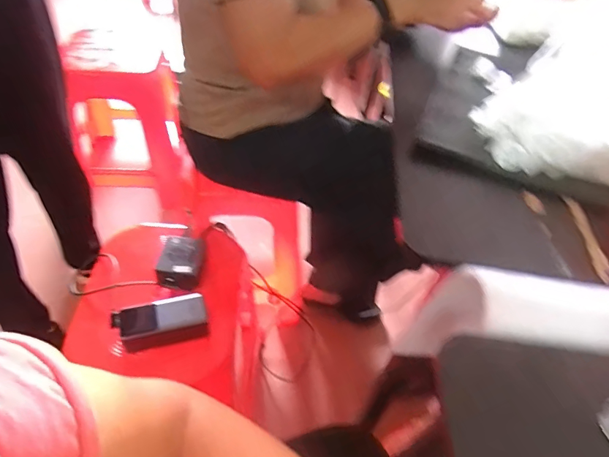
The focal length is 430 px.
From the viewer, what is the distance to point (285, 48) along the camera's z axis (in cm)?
65.8

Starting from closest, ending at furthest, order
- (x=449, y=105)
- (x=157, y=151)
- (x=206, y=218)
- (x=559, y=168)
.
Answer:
(x=559, y=168) < (x=449, y=105) < (x=206, y=218) < (x=157, y=151)

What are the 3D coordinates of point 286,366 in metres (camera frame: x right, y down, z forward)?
(-0.048, 0.354, 1.103)

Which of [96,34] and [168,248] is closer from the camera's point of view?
[168,248]

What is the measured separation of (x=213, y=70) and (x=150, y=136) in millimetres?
1027

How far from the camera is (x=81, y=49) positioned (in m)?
1.23

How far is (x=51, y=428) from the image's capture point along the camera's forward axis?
196 millimetres

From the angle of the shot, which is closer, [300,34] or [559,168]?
[559,168]

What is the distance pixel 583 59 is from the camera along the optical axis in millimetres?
739

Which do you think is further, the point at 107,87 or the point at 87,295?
the point at 107,87

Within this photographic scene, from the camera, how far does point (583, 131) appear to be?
69.8 centimetres

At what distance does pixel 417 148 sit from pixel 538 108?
229mm

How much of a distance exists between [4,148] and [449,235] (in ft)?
2.88

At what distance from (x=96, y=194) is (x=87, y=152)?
11.78 inches

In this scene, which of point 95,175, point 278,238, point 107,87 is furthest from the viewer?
point 95,175

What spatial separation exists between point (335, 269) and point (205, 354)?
1.744 feet

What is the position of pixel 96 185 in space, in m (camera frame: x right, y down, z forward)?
(-0.664, -0.137, 1.340)

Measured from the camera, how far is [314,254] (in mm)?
1126

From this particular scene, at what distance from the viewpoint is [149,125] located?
1654mm

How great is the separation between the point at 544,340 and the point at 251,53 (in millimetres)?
567

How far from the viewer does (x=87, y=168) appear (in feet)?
4.37

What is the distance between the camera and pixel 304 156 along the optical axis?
0.81m

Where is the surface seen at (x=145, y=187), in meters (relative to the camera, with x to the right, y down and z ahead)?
(-0.518, -0.133, 1.370)
